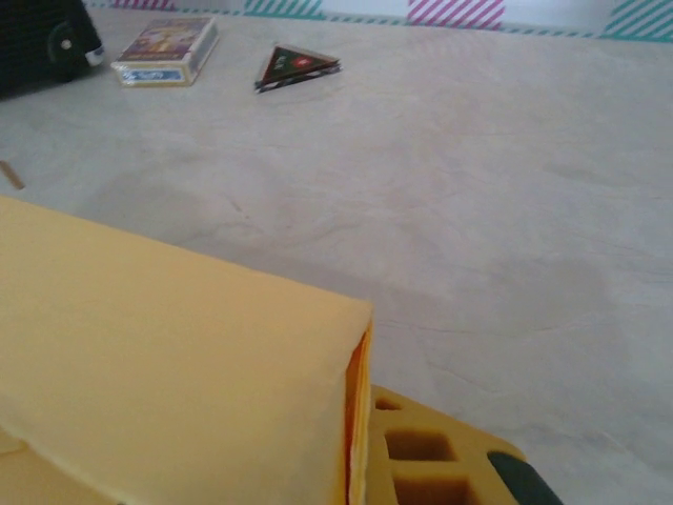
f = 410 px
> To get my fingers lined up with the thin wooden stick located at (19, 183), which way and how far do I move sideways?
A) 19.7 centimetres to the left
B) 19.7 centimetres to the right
A
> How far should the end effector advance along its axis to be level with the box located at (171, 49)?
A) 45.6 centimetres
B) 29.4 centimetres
B
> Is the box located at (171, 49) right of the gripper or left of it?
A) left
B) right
A
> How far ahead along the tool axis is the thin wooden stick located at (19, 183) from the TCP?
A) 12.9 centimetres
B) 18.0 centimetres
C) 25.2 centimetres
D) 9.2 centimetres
B
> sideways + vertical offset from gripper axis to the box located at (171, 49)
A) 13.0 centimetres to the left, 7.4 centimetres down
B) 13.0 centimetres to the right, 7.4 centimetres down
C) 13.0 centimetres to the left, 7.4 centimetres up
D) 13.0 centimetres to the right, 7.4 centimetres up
C
